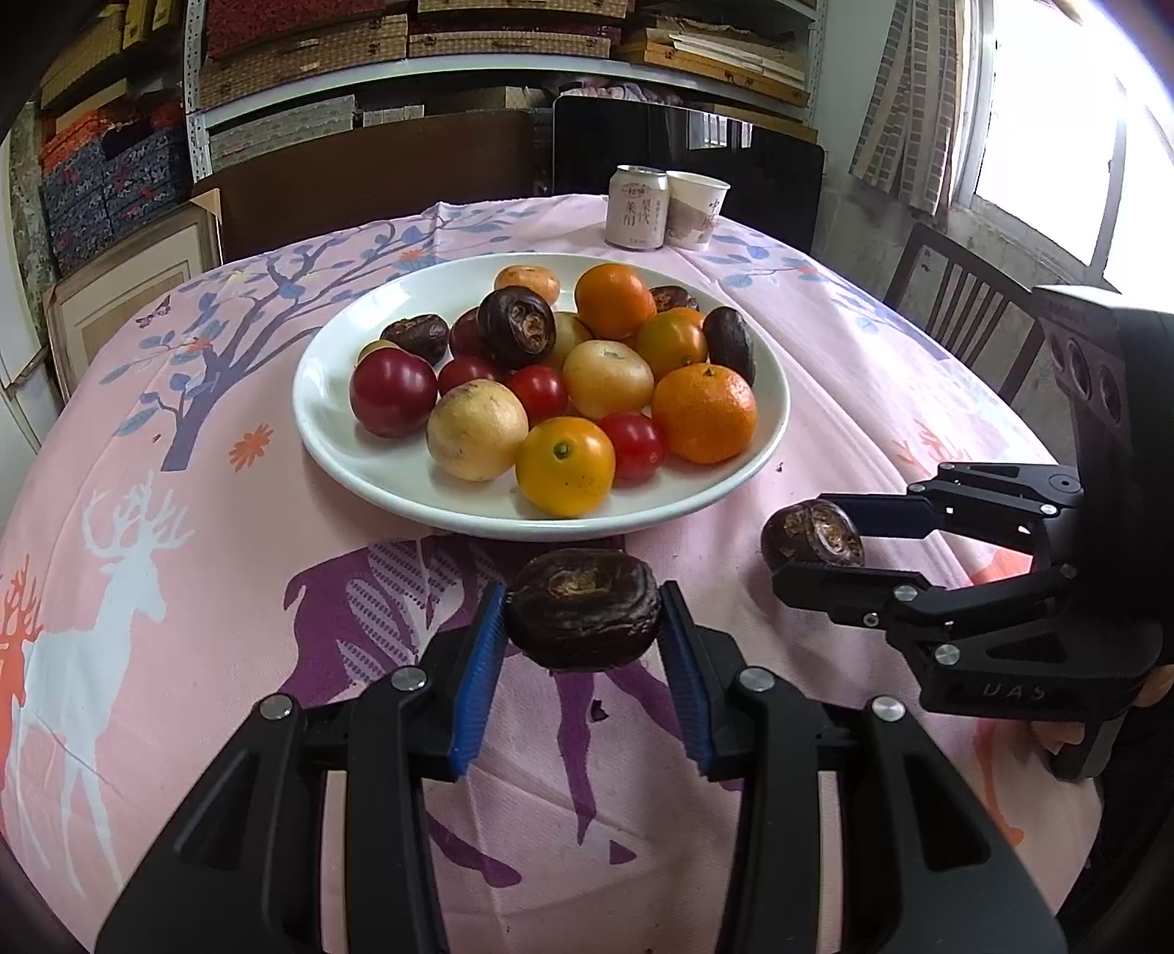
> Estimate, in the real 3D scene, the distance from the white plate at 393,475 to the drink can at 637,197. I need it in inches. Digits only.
14.9
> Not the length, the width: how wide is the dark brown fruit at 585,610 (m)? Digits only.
0.038
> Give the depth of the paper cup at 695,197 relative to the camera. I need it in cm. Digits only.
39.8
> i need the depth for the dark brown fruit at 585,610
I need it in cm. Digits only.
10.1
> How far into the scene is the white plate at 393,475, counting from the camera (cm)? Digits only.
18.0
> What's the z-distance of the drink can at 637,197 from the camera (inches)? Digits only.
15.3
